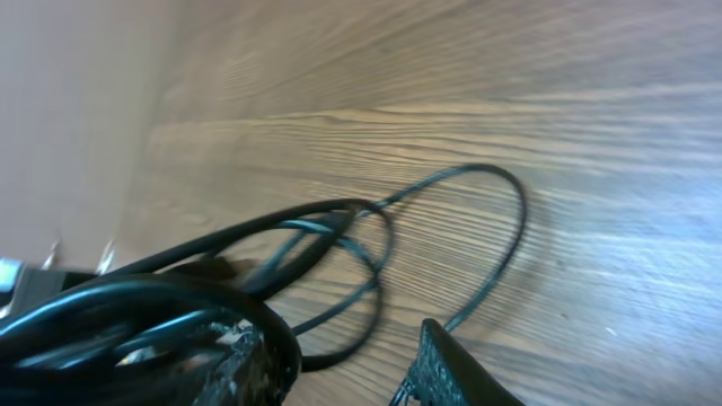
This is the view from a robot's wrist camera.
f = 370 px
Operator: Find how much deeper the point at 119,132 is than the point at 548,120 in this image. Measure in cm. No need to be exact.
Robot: about 63 cm
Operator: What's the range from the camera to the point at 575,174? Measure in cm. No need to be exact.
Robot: about 23 cm
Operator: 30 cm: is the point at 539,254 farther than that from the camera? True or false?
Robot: false
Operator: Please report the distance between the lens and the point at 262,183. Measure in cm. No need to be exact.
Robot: about 48 cm
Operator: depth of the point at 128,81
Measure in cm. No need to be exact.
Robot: about 88 cm
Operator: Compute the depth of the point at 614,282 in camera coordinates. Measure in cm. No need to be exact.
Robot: about 20 cm
